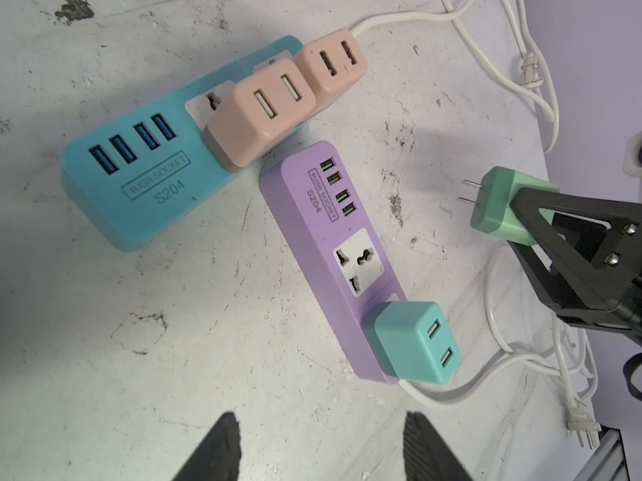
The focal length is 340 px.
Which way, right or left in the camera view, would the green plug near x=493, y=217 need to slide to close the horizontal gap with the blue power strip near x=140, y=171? left
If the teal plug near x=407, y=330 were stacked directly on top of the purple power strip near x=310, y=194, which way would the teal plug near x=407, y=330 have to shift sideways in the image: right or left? left
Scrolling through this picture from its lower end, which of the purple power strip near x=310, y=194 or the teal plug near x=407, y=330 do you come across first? the teal plug
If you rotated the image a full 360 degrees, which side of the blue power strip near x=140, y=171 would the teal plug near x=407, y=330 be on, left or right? right
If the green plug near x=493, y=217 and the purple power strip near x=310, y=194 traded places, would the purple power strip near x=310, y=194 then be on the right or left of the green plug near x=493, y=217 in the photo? right
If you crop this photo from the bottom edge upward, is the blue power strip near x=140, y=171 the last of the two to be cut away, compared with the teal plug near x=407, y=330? yes
